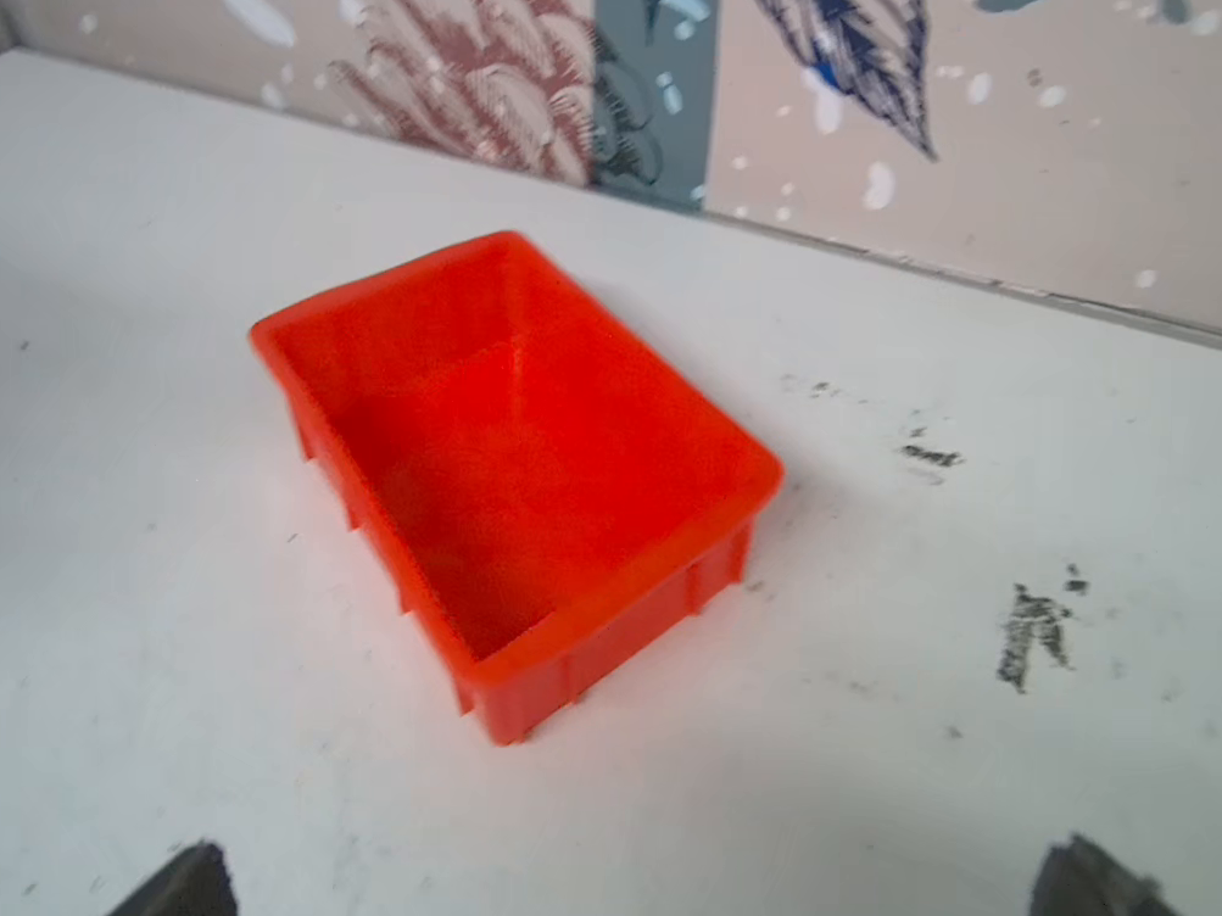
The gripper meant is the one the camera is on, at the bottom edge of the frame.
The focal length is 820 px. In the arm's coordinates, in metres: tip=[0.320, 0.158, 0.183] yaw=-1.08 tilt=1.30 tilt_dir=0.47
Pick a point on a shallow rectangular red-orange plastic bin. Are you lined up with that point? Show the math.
Shallow rectangular red-orange plastic bin: pixel (551, 484)
Where the gripper would land, going straight down: below the picture
Error right in the picture ≈ -0.025 m
Error up in the picture ≈ 0.214 m
Picture right, in the arm's axes = (cos(yaw), sin(yaw)) = (cos(-1.08), sin(-1.08)) = (0.471, -0.882)
Picture up, in the arm's axes = (-sin(yaw), cos(yaw)) = (0.882, 0.471)
Move = error right × picture right + error up × picture up = -0.025 × (0.471, -0.882) + 0.214 × (0.882, 0.471) = (0.177, 0.123) m
Target = tip + move = (0.320, 0.158) + (0.177, 0.123) = (0.497, 0.281) m
Length of the move = √(0.177² + 0.123²) = 0.216 m
Lined up (within 0.02 m)? 0.216 ≥ 0.02, so no
